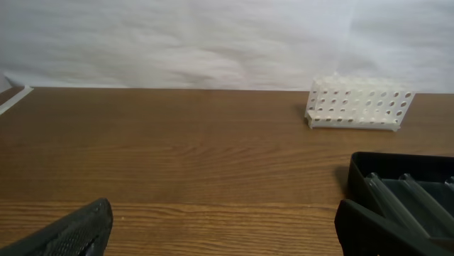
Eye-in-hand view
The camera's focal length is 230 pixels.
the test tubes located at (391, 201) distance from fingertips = 0.31 metres
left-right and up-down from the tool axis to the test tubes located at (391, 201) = 0.21 metres to the right, 0.15 metres down
